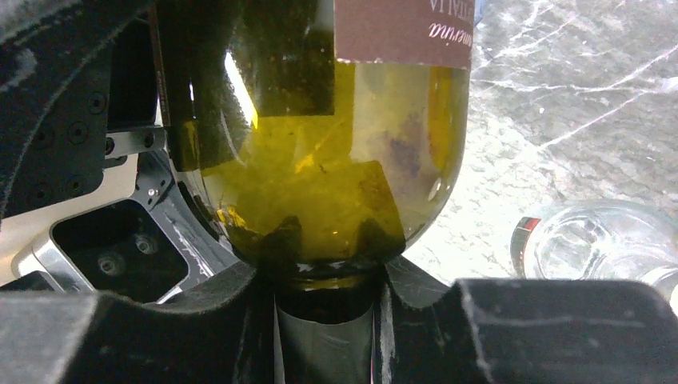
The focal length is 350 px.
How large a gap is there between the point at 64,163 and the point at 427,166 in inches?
3.69

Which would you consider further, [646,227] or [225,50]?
[646,227]

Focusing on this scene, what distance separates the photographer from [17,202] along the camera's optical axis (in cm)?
8.0

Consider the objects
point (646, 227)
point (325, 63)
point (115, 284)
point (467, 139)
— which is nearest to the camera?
point (325, 63)

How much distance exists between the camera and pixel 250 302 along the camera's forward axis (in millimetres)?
79

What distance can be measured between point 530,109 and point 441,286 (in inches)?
13.26

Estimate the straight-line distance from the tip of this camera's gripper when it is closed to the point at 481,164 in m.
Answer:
0.269

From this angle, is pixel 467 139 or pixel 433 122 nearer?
pixel 433 122

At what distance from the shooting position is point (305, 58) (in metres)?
0.068

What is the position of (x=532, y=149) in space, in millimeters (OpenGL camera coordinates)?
(191, 42, -352)

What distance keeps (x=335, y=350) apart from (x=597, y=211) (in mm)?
211

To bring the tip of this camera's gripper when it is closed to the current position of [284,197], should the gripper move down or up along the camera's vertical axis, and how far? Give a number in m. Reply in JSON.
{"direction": "up", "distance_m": 0.017}

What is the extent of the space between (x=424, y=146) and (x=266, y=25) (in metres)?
0.043

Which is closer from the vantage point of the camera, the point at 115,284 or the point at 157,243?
the point at 115,284

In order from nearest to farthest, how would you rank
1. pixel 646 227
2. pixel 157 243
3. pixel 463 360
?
pixel 463 360 < pixel 157 243 < pixel 646 227

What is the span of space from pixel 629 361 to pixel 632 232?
0.736 ft

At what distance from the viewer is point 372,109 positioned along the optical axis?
2.90 inches

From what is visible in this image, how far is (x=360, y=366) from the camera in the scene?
105 millimetres

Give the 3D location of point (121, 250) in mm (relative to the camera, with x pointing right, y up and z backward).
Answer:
(-84, -23, -129)

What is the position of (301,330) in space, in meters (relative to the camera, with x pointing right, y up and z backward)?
(-0.013, -0.040, -0.098)

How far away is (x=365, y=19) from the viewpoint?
6.9 cm

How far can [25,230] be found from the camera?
0.105 meters

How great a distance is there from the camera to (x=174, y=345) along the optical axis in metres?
0.051

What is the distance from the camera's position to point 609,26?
33.4cm

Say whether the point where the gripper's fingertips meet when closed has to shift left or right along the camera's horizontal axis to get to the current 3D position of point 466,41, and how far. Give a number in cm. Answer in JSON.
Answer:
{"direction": "right", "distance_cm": 3.7}

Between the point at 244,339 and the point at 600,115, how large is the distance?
0.389 m

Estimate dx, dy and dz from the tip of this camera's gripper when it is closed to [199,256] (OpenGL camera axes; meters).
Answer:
(-0.194, -0.072, -0.324)
